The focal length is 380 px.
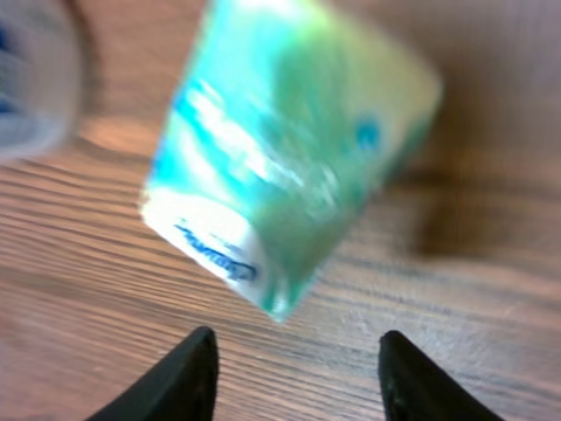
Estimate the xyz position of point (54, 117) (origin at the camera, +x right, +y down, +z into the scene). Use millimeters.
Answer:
(-72, -30, 124)

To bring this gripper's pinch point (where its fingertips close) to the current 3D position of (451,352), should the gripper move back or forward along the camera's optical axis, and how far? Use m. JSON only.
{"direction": "forward", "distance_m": 0.022}

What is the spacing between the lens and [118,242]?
0.155 m

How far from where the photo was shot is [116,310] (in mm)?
169

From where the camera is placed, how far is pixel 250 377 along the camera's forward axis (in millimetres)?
152

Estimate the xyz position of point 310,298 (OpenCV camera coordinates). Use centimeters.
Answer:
(1.0, 3.0, 13.0)

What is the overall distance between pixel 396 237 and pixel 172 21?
9.5 cm

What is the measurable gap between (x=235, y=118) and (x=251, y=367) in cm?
10.5

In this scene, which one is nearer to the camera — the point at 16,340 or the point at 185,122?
the point at 185,122

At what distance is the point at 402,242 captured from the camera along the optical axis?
112mm

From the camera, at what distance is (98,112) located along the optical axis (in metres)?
0.138

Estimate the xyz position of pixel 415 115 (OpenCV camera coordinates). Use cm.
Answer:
(2.9, -2.1, 8.0)

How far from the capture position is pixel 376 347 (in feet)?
0.415

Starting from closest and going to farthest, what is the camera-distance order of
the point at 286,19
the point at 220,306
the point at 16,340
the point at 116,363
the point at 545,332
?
the point at 286,19
the point at 545,332
the point at 220,306
the point at 116,363
the point at 16,340

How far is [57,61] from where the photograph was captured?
118mm

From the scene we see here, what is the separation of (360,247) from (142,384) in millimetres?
73

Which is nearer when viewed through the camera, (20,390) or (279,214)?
(279,214)

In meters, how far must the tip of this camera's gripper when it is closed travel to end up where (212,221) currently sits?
0.039

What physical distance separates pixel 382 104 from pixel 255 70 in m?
0.028

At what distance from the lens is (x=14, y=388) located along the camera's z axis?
0.222 meters

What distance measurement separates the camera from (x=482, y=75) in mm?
91

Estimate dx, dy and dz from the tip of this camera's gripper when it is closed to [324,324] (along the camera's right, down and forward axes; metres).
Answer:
(0.010, 0.005, 0.037)

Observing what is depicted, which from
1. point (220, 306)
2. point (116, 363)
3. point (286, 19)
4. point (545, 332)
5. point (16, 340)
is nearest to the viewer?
point (286, 19)

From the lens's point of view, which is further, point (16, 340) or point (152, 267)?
point (16, 340)

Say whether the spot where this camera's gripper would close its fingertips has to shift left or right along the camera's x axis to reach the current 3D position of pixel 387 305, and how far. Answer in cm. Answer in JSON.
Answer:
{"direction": "right", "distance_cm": 2.9}

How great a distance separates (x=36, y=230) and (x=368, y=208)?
14.5 centimetres

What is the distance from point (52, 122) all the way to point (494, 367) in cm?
16.0
